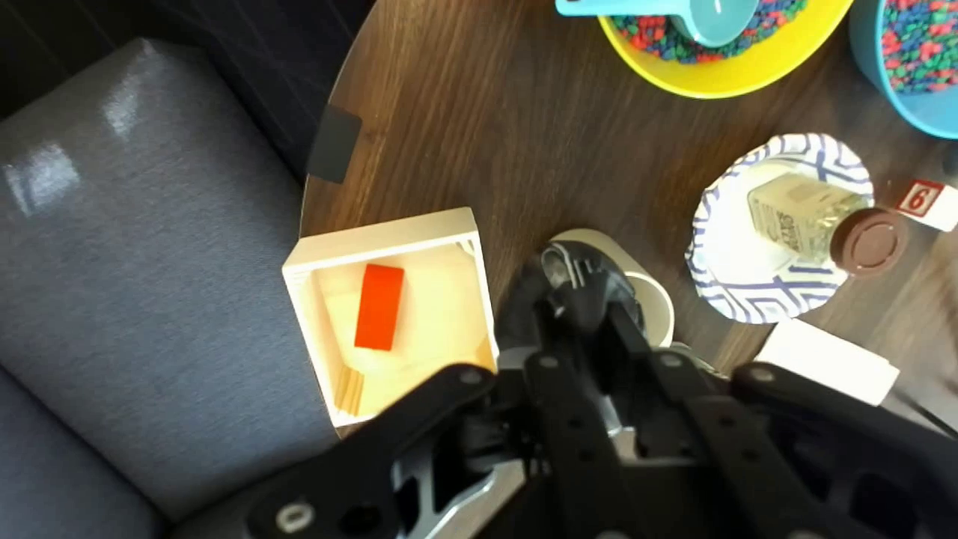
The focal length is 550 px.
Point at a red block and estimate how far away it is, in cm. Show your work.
Location: (379, 308)
Opposite edges: (373, 349), (385, 267)
Span in the image = sqrt((385 - 373)**2 + (349 - 267)**2) = 83 px
True span ~ 6.5 cm
Depth = focal length * true span / span in the image = 550 * 6.5 / 83 = 43.1 cm
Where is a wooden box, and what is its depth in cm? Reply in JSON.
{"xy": [385, 236], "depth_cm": 38.9}
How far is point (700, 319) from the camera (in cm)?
48.4
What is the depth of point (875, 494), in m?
0.100
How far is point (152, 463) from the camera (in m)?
1.112
